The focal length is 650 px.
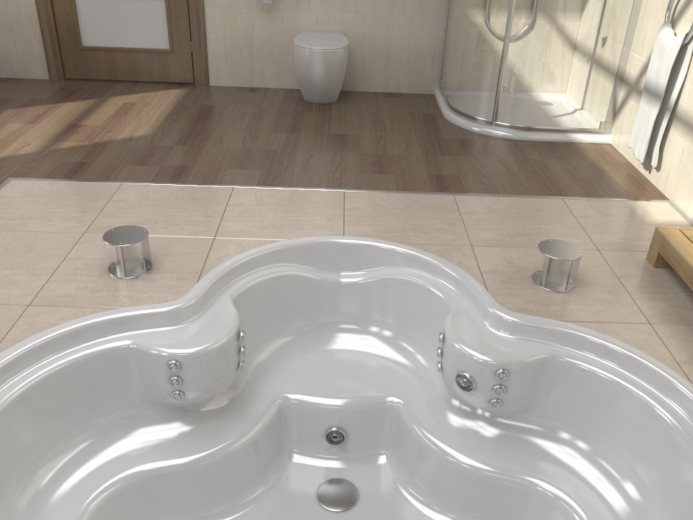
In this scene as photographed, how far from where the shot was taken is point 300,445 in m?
2.40

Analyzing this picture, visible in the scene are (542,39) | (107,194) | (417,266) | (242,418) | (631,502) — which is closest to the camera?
(631,502)

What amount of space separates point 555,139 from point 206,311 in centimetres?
239

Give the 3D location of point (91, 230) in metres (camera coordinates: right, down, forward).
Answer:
(-0.99, -0.11, 2.54)

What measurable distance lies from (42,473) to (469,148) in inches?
101

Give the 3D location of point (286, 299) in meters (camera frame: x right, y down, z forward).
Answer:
(-0.23, 0.15, 2.50)

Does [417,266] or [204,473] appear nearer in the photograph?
[204,473]

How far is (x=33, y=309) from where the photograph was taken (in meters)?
2.06

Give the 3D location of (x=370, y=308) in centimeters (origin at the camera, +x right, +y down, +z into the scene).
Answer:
(9, 19, 257)

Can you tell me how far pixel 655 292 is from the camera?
2.29 metres

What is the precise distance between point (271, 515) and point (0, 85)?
349 cm

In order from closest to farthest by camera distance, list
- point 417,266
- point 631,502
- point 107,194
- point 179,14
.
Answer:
point 631,502, point 417,266, point 107,194, point 179,14

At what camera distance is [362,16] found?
4.21 meters

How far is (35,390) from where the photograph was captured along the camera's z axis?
186 centimetres

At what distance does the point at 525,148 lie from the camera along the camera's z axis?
357 centimetres

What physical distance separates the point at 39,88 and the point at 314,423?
10.2 ft

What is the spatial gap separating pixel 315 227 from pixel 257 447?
35.0 inches

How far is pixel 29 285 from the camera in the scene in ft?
7.17

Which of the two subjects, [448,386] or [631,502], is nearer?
[631,502]

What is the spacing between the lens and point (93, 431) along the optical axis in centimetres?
207

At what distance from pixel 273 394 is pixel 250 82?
8.87 ft

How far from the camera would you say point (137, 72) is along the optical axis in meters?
4.41
